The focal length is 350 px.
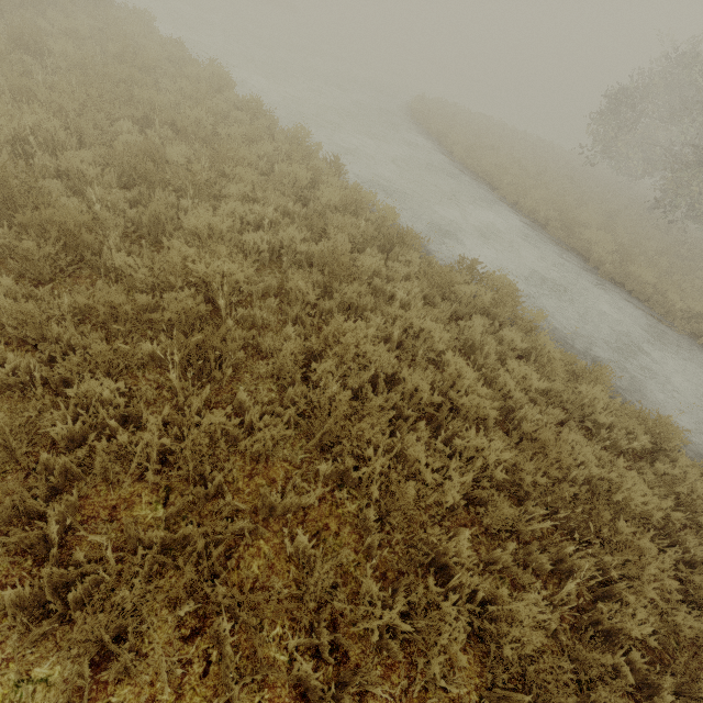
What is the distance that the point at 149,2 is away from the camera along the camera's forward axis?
17.9 m

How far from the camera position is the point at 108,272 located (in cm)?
422

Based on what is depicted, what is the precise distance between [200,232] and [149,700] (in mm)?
4574

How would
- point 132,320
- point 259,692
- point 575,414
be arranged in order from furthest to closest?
point 575,414 > point 132,320 > point 259,692

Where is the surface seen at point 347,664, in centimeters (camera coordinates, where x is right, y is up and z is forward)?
(-3, -222, 250)

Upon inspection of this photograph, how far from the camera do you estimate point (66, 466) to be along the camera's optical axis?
2.58 meters

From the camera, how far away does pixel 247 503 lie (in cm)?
300

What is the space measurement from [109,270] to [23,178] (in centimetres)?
174

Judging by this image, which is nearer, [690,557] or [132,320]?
[132,320]

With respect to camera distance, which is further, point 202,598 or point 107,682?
point 202,598

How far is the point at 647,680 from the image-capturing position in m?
2.98

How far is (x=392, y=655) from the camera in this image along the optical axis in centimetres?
255

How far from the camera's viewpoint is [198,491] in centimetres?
266

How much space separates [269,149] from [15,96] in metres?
4.15

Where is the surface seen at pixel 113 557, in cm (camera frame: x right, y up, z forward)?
(-167, -145, 247)

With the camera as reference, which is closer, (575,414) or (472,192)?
(575,414)

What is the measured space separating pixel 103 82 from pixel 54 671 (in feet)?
31.2

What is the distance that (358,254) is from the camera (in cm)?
614

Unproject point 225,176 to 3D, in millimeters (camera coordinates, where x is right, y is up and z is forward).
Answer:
(-2285, 3183, 6387)

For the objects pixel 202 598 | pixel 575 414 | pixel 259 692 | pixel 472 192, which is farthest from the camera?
pixel 472 192

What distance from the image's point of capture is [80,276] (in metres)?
4.07

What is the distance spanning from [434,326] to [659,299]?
9.78 m
